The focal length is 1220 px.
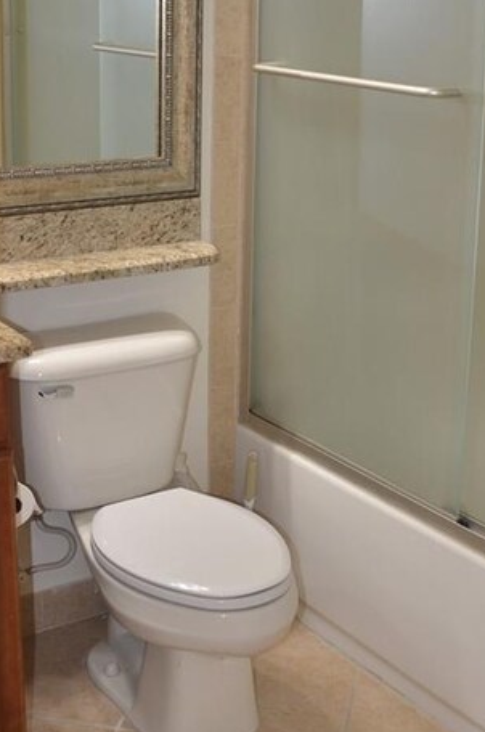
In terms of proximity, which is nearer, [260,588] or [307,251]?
[260,588]

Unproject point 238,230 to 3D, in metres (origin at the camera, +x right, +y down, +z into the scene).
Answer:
(-0.01, -0.32, 2.88)

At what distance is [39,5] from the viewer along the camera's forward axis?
246cm

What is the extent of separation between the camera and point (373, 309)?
2625mm

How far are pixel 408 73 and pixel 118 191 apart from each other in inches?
27.1

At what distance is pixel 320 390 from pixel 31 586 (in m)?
0.77

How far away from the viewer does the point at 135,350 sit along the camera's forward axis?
2.50m

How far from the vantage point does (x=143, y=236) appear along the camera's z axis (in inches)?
107

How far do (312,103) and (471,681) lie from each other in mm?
1246

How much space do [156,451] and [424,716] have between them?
76cm

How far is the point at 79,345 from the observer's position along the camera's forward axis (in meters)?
2.46

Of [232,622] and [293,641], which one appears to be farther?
[293,641]

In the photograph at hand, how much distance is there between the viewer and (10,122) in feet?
8.14

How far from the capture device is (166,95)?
266 cm

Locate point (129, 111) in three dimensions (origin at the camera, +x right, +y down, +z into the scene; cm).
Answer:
(-25, -55, 263)

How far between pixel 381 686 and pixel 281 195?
110 centimetres

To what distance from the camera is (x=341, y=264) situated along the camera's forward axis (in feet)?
8.82

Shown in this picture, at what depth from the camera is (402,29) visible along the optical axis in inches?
94.3

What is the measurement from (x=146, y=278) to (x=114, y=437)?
41cm

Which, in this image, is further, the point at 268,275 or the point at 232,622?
the point at 268,275

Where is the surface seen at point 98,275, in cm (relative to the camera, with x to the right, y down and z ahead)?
(-29, -19, 252)
